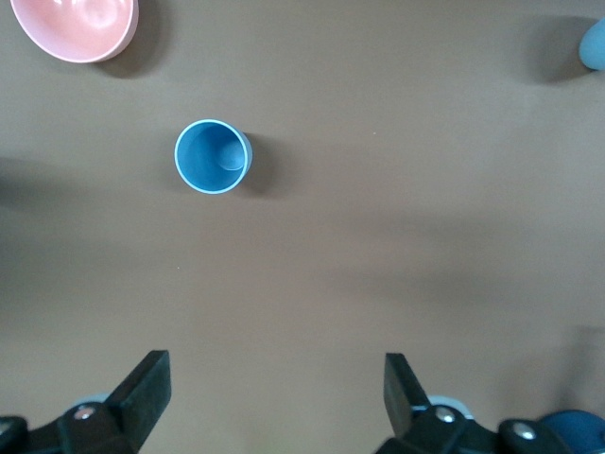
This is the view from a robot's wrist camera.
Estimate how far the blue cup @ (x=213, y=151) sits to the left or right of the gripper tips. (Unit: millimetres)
108 to the left

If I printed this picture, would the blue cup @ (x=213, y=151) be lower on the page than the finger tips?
no

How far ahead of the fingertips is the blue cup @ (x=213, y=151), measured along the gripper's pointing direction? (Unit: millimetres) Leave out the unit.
338

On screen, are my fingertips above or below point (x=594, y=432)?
above

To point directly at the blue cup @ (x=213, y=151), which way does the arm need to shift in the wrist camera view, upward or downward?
up

